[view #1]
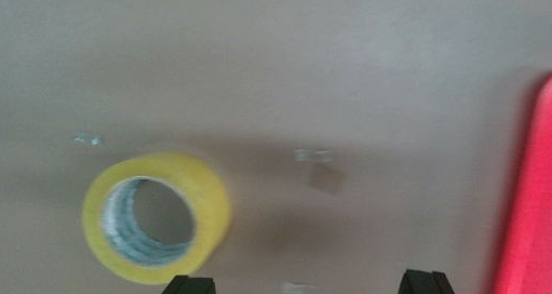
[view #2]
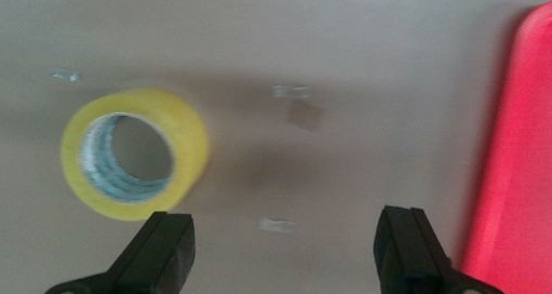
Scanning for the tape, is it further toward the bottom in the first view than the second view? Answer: yes
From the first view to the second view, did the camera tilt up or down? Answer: down
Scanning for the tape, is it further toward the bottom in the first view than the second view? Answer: yes
